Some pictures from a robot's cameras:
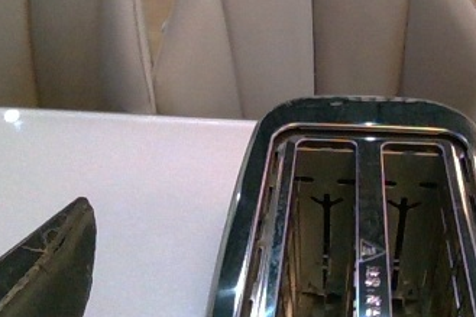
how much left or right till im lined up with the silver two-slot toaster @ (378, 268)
Around 3.7cm to the right.

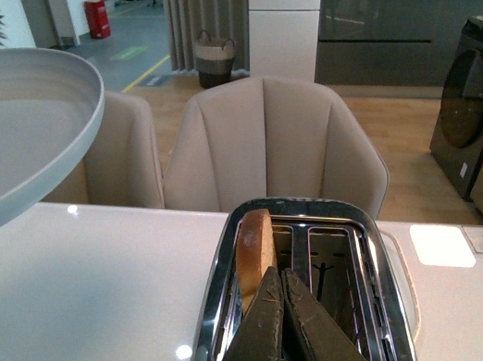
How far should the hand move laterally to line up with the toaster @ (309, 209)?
Approximately 5.4cm to the right.

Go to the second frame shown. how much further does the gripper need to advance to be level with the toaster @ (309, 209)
The toaster @ (309, 209): 24.7cm.

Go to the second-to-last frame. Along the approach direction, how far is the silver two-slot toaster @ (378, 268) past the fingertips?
Approximately 12.1cm.

